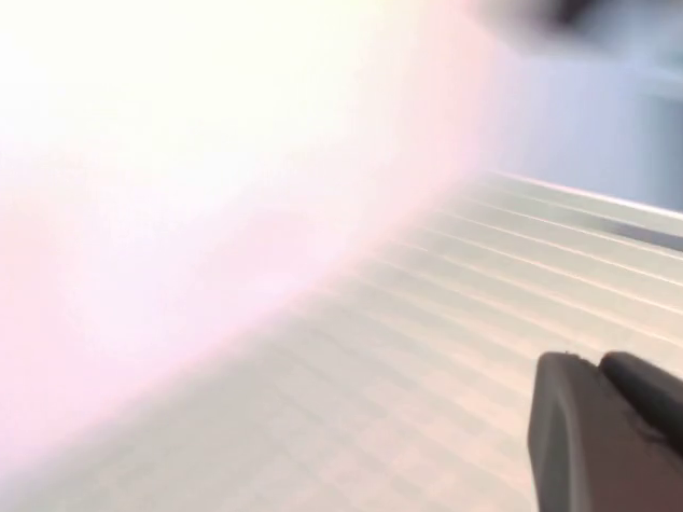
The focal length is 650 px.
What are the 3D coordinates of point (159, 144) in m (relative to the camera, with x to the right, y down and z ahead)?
(-0.155, -0.095, 0.559)

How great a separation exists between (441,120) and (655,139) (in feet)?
1.519

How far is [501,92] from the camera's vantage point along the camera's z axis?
81.1 cm

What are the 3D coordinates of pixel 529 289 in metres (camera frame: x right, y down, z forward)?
(0.208, 0.037, 0.723)

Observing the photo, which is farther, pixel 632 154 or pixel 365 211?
pixel 632 154

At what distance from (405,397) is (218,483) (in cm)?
19.0

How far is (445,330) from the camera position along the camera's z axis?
69.8 centimetres

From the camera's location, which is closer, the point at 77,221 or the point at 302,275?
the point at 77,221

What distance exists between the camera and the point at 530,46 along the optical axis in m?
0.818

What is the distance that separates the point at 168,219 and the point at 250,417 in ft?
0.696

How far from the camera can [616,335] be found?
2.070 ft

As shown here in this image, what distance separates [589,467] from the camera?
72 mm

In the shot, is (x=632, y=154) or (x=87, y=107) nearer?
(x=87, y=107)

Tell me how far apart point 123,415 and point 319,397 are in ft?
0.622

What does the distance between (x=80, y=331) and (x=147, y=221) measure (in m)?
0.112

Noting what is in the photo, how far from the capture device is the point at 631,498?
0.064 meters

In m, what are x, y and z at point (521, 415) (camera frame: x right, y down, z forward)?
(0.159, 0.141, 0.575)

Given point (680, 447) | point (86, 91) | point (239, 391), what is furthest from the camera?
point (239, 391)

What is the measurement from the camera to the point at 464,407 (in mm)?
598

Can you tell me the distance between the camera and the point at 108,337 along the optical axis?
0.589 meters

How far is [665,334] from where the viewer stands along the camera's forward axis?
61.7 cm

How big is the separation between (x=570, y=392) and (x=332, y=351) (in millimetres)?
625

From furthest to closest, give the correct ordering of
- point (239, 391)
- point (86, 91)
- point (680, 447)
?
point (239, 391) > point (86, 91) > point (680, 447)
